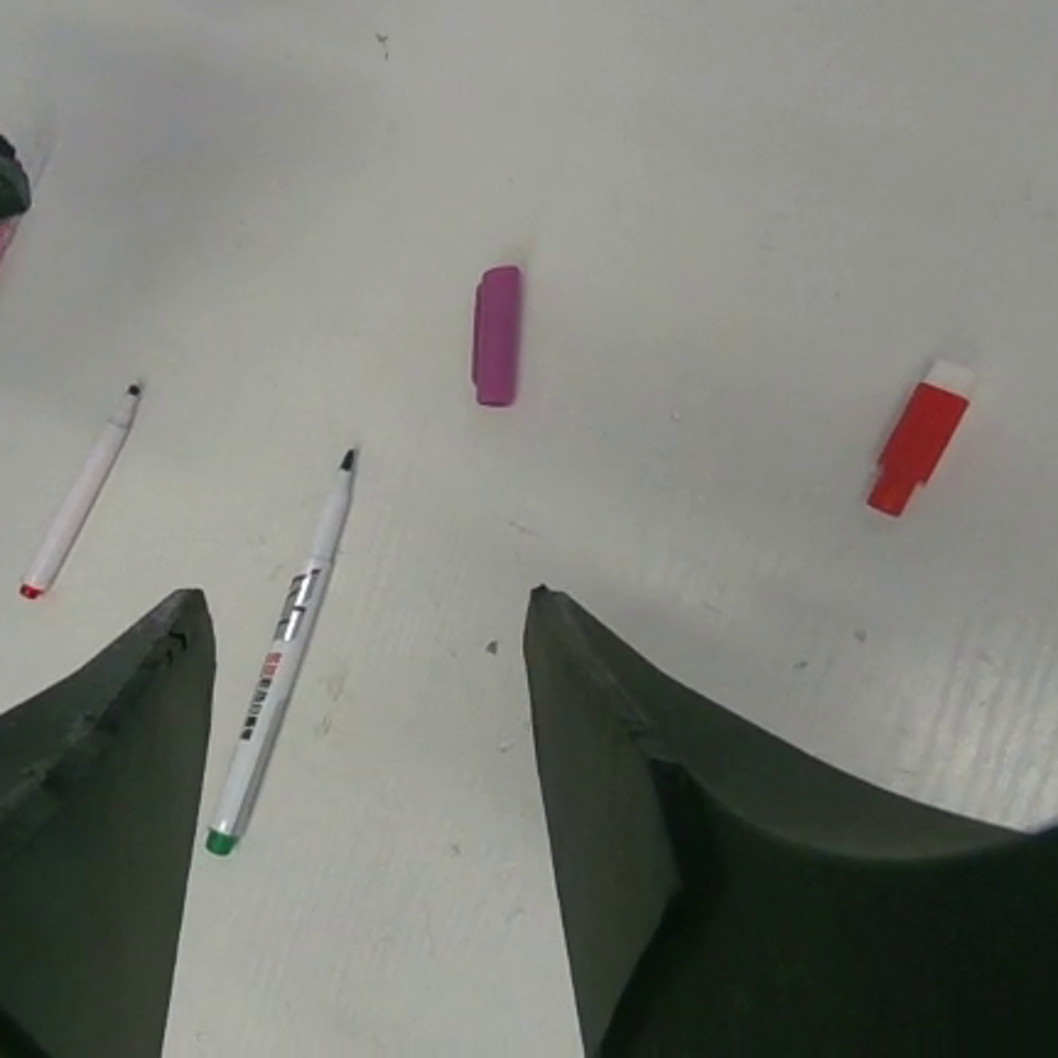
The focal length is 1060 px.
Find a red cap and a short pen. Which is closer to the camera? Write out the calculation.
Red cap: pixel (911, 440), depth ≈ 27.1 cm
Short pen: pixel (79, 497), depth ≈ 38.3 cm
Compare the depths: 27.1 < 38.3
Closer: red cap
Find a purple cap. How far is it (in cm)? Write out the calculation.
Position in the image: (494, 332)
Opposite edges: (492, 406), (501, 264)
Span in pixels = sqrt((501 - 492)^2 + (406 - 264)^2) = 142 px
Actual span ≈ 4.3 cm
Depth = focal length * actual span / span in pixels = 1060 * 4.3 / 142 = 32.1 cm
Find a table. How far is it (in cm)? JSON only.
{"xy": [813, 101], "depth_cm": 29.9}
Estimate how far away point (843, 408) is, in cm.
28.6
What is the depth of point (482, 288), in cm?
32.5
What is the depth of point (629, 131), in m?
0.32
